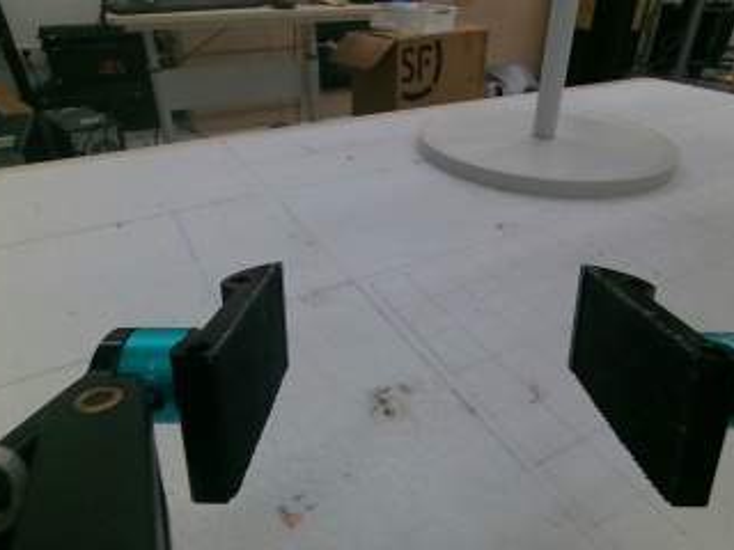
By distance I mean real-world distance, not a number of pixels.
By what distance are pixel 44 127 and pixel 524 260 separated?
1.723 m

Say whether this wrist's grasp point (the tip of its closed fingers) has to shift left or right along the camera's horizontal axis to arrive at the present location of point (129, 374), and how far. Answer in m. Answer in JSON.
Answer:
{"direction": "left", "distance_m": 0.050}

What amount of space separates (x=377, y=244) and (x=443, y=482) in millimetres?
153

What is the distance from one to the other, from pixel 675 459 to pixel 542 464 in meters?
0.093

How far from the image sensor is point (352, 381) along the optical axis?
0.627 feet

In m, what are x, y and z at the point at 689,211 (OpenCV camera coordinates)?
(0.210, -0.041, 0.316)

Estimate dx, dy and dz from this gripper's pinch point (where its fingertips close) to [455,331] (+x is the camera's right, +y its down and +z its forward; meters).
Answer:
(0.025, 0.018, 0.103)

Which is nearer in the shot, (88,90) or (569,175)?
(569,175)

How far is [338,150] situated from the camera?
0.418m

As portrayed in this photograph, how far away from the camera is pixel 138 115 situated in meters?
2.336

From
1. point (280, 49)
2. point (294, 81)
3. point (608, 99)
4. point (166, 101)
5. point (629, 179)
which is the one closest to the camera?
point (629, 179)

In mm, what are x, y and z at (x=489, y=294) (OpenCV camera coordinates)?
(59, 9, 238)

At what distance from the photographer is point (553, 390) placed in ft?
0.606

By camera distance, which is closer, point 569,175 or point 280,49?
point 569,175

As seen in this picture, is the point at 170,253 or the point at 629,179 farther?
the point at 629,179

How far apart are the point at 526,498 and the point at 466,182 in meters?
0.249

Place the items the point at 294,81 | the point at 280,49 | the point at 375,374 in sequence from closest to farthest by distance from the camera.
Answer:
1. the point at 375,374
2. the point at 294,81
3. the point at 280,49

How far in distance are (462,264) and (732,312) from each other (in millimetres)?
127

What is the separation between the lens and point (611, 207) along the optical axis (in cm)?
32.0

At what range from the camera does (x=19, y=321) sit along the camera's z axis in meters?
0.224

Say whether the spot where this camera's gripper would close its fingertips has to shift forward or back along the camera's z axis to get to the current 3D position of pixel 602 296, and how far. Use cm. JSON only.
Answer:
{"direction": "back", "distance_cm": 1.7}

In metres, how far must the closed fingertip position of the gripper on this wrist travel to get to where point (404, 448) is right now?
0.073

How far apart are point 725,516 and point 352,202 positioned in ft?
0.815

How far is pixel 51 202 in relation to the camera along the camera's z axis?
0.332m

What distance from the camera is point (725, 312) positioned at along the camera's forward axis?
22.4 cm

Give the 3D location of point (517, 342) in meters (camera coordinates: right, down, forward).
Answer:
(0.064, 0.029, 0.209)

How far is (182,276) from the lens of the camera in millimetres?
256
